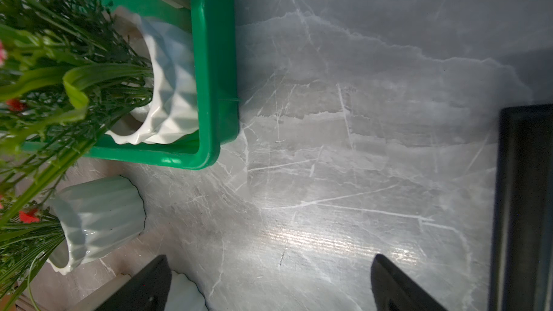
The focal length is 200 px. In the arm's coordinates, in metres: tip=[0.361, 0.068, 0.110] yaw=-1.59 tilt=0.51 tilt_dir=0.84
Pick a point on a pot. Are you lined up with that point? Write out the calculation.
Pot: pixel (99, 211)
Going straight down, the gripper lands at: (313, 195)
Error right in the image ~ -0.238 m
Error up in the image ~ -0.037 m
Image right, in the arm's axes = (cos(yaw), sin(yaw)) = (cos(-1.59), sin(-1.59)) = (-0.019, -1.000)
Image up, in the arm's axes = (-sin(yaw), cos(yaw)) = (1.000, -0.019)
Move = error right * image right + error up * image up = -0.238 * (-0.019, -1.000) + (-0.037) * (1.000, -0.019) = (-0.032, 0.239) m
Target = tip + move = (0.361, 0.068) + (-0.032, 0.239) = (0.329, 0.307) m
Distance to move = sqrt((-0.032)**2 + 0.239**2) = 0.241 m
Lined up (within 0.02 m)? 0.241 >= 0.02, so no
